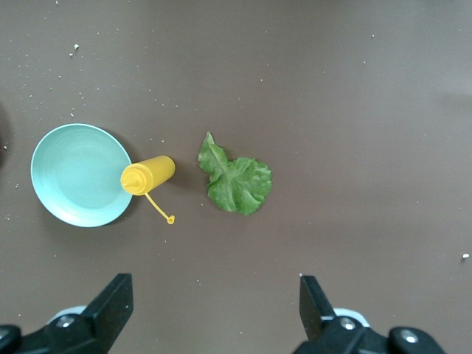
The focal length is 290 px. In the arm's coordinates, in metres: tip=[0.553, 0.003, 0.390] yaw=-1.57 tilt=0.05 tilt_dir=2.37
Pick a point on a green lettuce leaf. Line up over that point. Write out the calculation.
Green lettuce leaf: pixel (240, 186)
Where the gripper would land: (237, 178)
Offset right in the picture ≈ 0.004 m
Offset up in the picture ≈ -0.015 m
Picture right, in the arm's axes = (cos(yaw), sin(yaw)) = (cos(-1.57), sin(-1.57)) = (0.001, -1.000)
Picture up, in the arm's axes = (-sin(yaw), cos(yaw)) = (1.000, 0.001)
Move = offset right * picture right + offset up * picture up = 0.004 * (0.001, -1.000) + (-0.015) * (1.000, 0.001) = (-0.015, -0.004) m
New position = tip + move = (0.553, 0.003) + (-0.015, -0.004) = (0.538, -0.001) m
Length of the move = sqrt((-0.015)^2 + (-0.004)^2) = 0.016 m
Lined up already (within 0.02 m)? 0.016 < 0.02, so yes
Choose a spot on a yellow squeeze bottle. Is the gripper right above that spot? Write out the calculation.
Yellow squeeze bottle: pixel (143, 176)
Where the gripper would land: (237, 178)
Offset right in the picture ≈ -0.129 m
Offset up in the picture ≈ 0.026 m
Picture right, in the arm's axes = (cos(yaw), sin(yaw)) = (cos(-1.57), sin(-1.57)) = (0.001, -1.000)
Picture up, in the arm's axes = (-sin(yaw), cos(yaw)) = (1.000, 0.001)
Move = offset right * picture right + offset up * picture up = -0.129 * (0.001, -1.000) + 0.026 * (1.000, 0.001) = (0.026, 0.129) m
New position = tip + move = (0.553, 0.003) + (0.026, 0.129) = (0.579, 0.132) m
Length of the move = sqrt(0.026^2 + 0.129^2) = 0.132 m
Lined up (within 0.02 m)? 0.132 >= 0.02, so no
